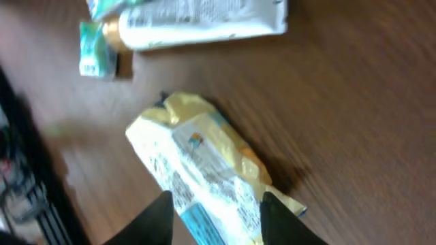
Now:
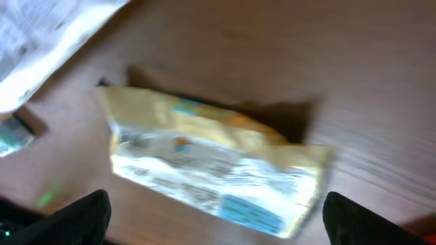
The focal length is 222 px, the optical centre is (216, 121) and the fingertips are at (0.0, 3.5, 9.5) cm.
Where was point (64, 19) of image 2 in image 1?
[230, 18]
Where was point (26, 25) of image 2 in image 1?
[200, 9]
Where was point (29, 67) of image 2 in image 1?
[181, 30]
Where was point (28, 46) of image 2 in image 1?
[191, 19]
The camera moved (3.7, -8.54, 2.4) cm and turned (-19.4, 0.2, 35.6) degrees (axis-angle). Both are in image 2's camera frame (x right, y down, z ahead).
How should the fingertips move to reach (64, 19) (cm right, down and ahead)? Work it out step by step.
In image 1: (230, 18)
Lens distortion: small
With the camera's turn undone = (230, 18) rotated by (19.4, -0.2, -35.6) degrees = (127, -74)
Shift in y = -74 − 19 = -93 px
Pixels from centre = -74 − 121 = -195 px
Depth = (focal length × move down − pixels from centre × move ahead) / shift = (222 × (-8.54) − (-195) × 2.4) / (-93) = (-1895.88 − (-468)) / (-93) = -1427.88 / (-93) = 15.4 cm
Right of the camera ≈ -10.7 cm
Down from the camera ≈ -7.2 cm
From the fingertips = (right, down, depth) − fingertips = (-10.7, -7.2, 15.4) − (0.0, 3.5, 9.5) = (-10.7, -10.7, 5.9) cm
If I closed now, would that point be between the fingertips? no
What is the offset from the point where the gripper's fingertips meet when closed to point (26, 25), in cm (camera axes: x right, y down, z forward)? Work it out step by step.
In image 1: (200, 9)
Lens distortion: small
With the camera's turn undone = (200, 9) rotated by (19.4, -0.2, -35.6) degrees = (90, -61)
Shift in y = -61 − 25 = -86 px
Pixels from centre = -61 − 121 = -182 px
Depth = (focal length × move down − pixels from centre × move ahead) / shift = (222 × (-8.54) − (-182) × 2.4) / (-86) = (-1895.88 − (-436.8)) / (-86) = -1459.08 / (-86) = 17.0 cm
Right of the camera ≈ -14.7 cm
Down from the camera ≈ -7.5 cm
From the fingertips = (right, down, depth) − fingertips = (-14.7, -7.5, 17.0) − (0.0, 3.5, 9.5) = (-14.7, -11.0, 7.5) cm
If I closed now, would that point be between the fingertips? no
